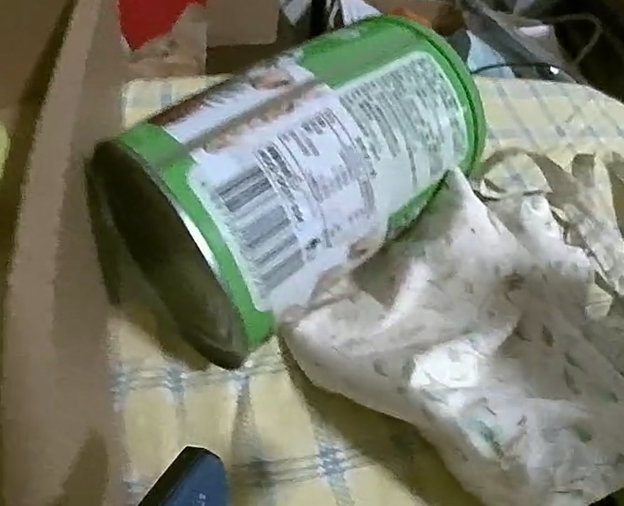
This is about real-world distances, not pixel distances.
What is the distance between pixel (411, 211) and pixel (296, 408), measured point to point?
The direct distance between pixel (411, 211) and pixel (296, 408) works out to 9.3 cm.
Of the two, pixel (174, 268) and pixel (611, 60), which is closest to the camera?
Looking at pixel (174, 268) and pixel (611, 60), what sits nearer the lens is pixel (174, 268).
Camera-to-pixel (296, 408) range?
The z-distance from the camera to pixel (296, 408) is 22.7 cm.
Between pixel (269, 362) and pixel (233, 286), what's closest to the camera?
Of pixel (269, 362) and pixel (233, 286), the one in front from the camera's view is pixel (233, 286).
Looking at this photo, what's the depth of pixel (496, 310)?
Pixel (496, 310) has a depth from the camera of 21.7 cm.
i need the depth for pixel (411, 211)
Measured from the camera, pixel (411, 211) is 23.1 cm away.
